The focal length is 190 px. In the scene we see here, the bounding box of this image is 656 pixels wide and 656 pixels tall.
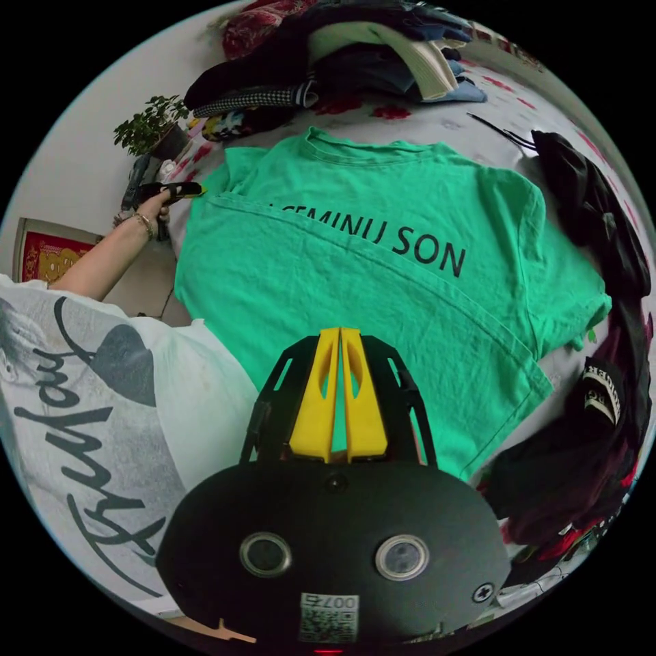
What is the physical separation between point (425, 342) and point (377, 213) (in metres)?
0.221

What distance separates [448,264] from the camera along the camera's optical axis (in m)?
0.246

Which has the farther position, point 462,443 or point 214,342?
point 214,342

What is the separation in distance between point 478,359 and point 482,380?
3.2 centimetres

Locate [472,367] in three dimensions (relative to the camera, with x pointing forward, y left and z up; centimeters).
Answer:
(22.9, -20.2, -4.5)

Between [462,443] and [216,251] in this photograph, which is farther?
[216,251]

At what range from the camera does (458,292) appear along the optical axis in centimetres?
23.8

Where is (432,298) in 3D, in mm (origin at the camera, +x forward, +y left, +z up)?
(250, -146, 53)

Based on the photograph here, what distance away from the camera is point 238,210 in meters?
0.369

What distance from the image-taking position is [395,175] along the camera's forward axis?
27.3cm

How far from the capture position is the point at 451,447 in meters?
0.231

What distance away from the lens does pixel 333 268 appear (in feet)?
0.973

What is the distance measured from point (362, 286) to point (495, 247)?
23.0cm

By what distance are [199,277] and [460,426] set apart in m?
0.585

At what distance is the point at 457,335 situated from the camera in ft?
0.781

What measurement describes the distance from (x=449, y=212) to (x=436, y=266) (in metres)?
0.109

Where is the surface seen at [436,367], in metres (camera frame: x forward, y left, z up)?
(0.247, -0.150, -0.044)

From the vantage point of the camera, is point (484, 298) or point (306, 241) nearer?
point (484, 298)

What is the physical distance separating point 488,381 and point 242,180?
0.674m

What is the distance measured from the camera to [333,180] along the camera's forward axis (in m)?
0.306

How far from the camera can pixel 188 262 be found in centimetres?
40.3
